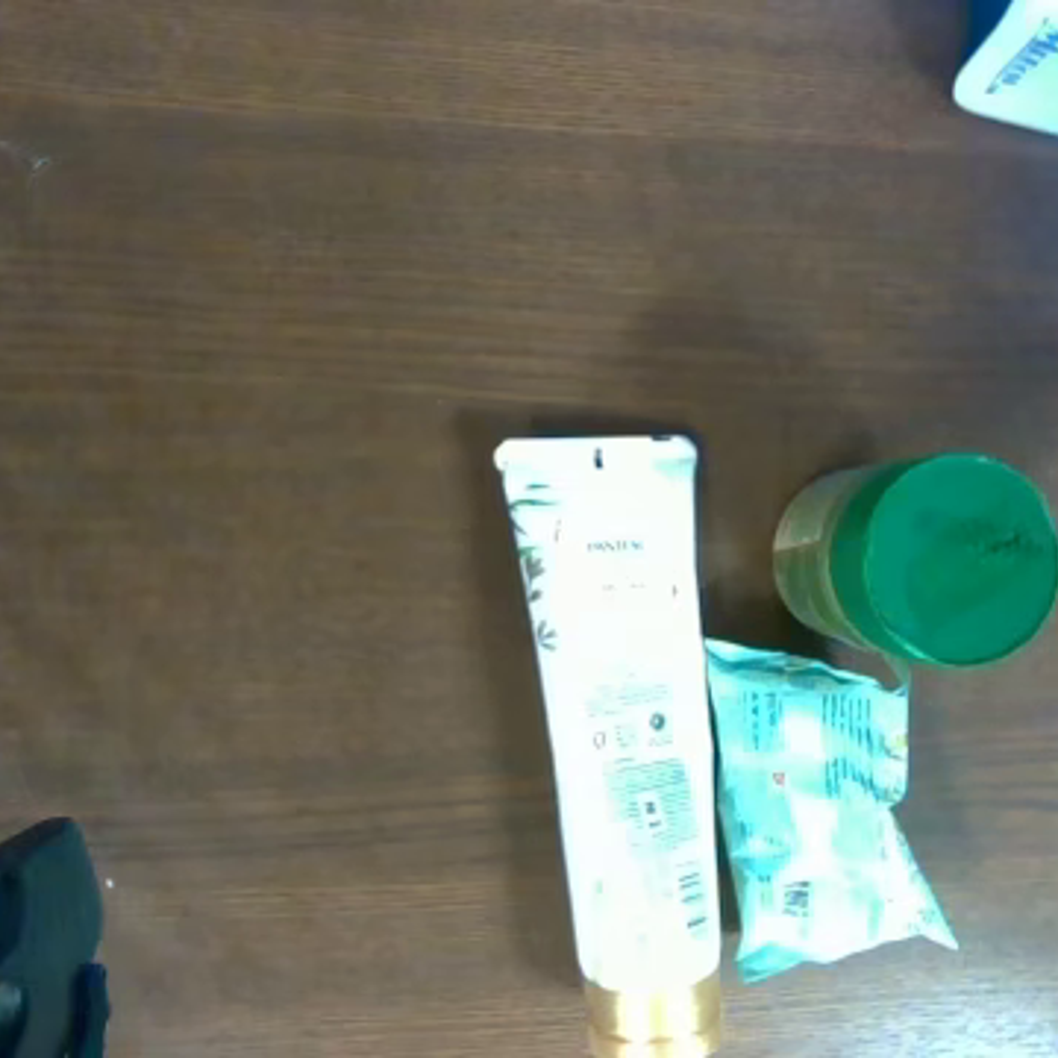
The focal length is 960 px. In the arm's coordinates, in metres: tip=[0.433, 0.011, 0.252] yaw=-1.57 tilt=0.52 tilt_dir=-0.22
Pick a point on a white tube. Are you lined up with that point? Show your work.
White tube: at (609, 721)
Where the gripper would land: (489, 657)
Offset right in the picture ≈ 0.040 m
Offset up in the picture ≈ -0.019 m
Picture right, in the arm's axes = (cos(yaw), sin(yaw)) = (cos(-1.57), sin(-1.57)) = (0.001, -1.000)
Picture up, in the arm's axes = (-sin(yaw), cos(yaw)) = (1.000, 0.001)
Move = offset right × picture right + offset up × picture up = 0.040 × (0.001, -1.000) + (-0.019) × (1.000, 0.001) = (-0.019, -0.040) m
Goal = tip + move = (0.433, 0.011) + (-0.019, -0.040) = (0.414, -0.029) m
Length of the move = √((-0.019)² + (-0.040)²) = 0.044 m
Lined up (within 0.02 m)? 0.044 ≥ 0.02, so no
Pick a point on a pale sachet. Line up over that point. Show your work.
Pale sachet: at (818, 809)
Where the gripper would land: (489, 657)
Offset right in the picture ≈ 0.114 m
Offset up in the picture ≈ -0.050 m
Picture right, in the arm's axes = (cos(yaw), sin(yaw)) = (cos(-1.57), sin(-1.57)) = (0.001, -1.000)
Picture up, in the arm's axes = (-sin(yaw), cos(yaw)) = (1.000, 0.001)
Move = offset right × picture right + offset up × picture up = 0.114 × (0.001, -1.000) + (-0.050) × (1.000, 0.001) = (-0.050, -0.114) m
Goal = tip + move = (0.433, 0.011) + (-0.050, -0.114) = (0.383, -0.103) m
Length of the move = √((-0.050)² + (-0.114)²) = 0.124 m
Already lined up (within 0.02 m)? 0.124 ≥ 0.02, so no
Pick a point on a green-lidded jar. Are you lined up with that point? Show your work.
Green-lidded jar: at (950, 559)
Where the gripper would land: (489, 657)
Offset right in the picture ≈ 0.137 m
Offset up in the picture ≈ 0.036 m
Picture right, in the arm's axes = (cos(yaw), sin(yaw)) = (cos(-1.57), sin(-1.57)) = (0.001, -1.000)
Picture up, in the arm's axes = (-sin(yaw), cos(yaw)) = (1.000, 0.001)
Move = offset right × picture right + offset up × picture up = 0.137 × (0.001, -1.000) + 0.036 × (1.000, 0.001) = (0.036, -0.137) m
Goal = tip + move = (0.433, 0.011) + (0.036, -0.137) = (0.469, -0.126) m
Length of the move = √(0.036² + (-0.137)²) = 0.142 m
Lined up (within 0.02 m)? 0.142 ≥ 0.02, so no
